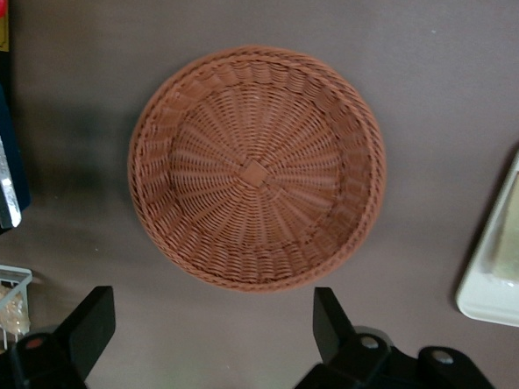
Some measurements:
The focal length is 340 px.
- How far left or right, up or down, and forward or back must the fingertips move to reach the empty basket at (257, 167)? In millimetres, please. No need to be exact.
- It needs 33 mm to the right, 27 mm up and 272 mm forward.
